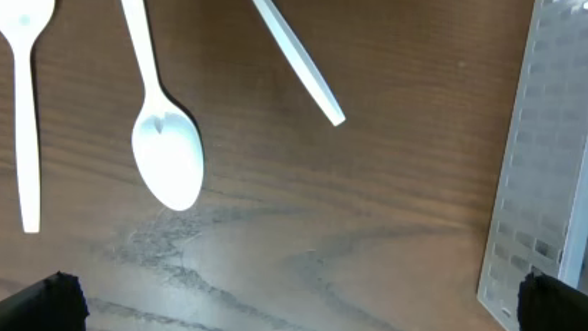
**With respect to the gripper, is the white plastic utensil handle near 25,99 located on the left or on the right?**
Left

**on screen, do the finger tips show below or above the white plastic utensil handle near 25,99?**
Below

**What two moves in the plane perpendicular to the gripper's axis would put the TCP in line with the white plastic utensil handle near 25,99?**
Left 5.8 in; down 0.8 in

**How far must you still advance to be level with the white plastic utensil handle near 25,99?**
Roughly 6.5 in

